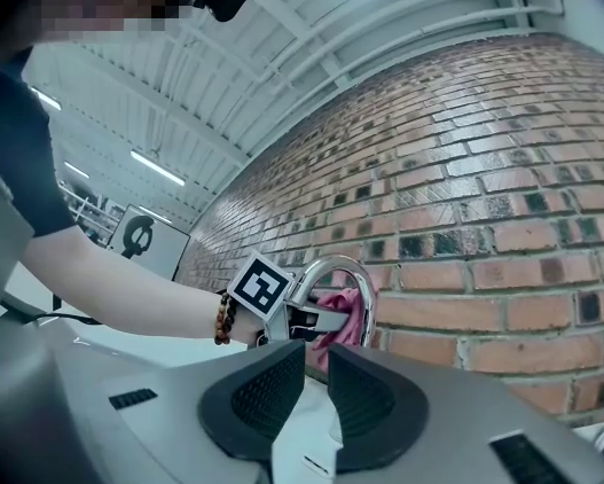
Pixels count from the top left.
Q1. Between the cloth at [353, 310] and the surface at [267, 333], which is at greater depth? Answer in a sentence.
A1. The cloth at [353, 310], it's more distant.

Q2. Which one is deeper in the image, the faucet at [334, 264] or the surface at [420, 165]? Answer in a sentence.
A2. The surface at [420, 165] lies farther out.

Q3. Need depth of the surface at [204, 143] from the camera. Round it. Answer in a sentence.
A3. That's 237 centimeters.

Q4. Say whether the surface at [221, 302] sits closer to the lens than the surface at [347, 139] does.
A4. yes

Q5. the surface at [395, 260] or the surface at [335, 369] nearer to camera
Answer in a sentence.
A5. That's the surface at [335, 369].

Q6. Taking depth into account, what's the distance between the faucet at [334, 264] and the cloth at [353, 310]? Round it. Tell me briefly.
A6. Straight line: 10 centimeters.

